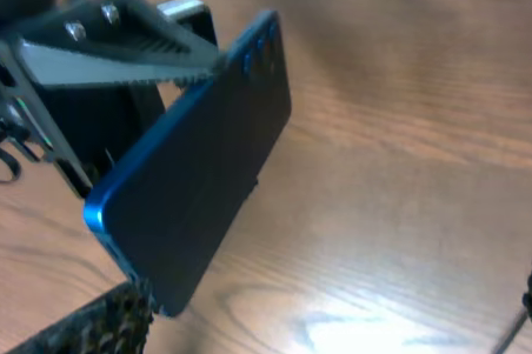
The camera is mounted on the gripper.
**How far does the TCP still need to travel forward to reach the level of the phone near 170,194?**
Approximately 5.4 cm.

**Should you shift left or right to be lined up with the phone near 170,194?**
Left.

